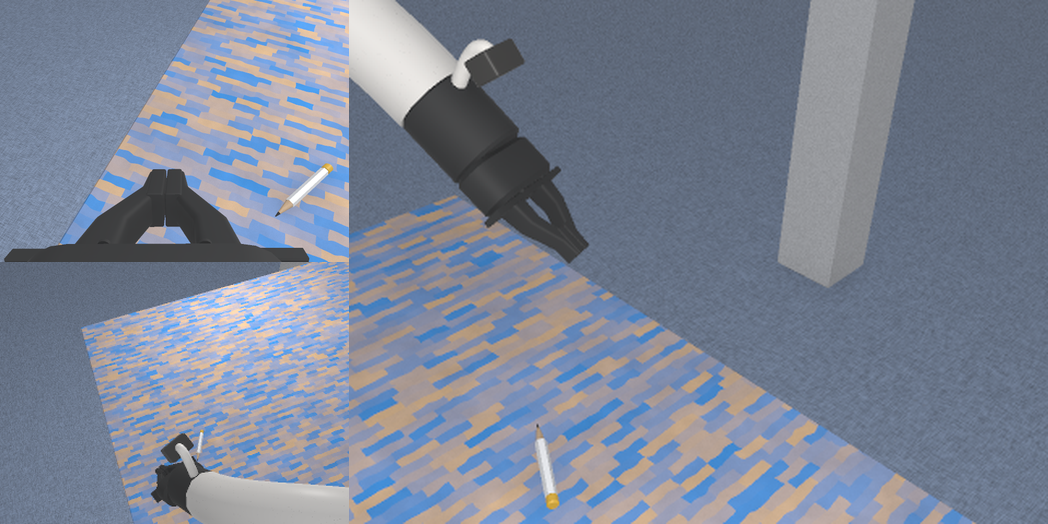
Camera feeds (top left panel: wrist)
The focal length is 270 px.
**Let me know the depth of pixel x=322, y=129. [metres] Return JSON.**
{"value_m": 0.333}

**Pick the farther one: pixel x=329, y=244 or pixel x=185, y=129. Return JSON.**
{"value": "pixel x=185, y=129"}

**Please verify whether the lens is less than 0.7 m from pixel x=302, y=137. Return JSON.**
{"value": true}

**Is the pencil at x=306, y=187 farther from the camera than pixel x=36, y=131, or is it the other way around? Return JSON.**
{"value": "pixel x=36, y=131"}

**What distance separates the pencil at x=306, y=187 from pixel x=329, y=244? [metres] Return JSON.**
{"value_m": 0.056}

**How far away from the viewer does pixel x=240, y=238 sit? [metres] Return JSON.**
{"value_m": 0.259}

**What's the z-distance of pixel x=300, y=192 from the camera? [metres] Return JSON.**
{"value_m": 0.276}

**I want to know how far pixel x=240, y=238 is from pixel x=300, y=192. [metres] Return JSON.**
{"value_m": 0.081}

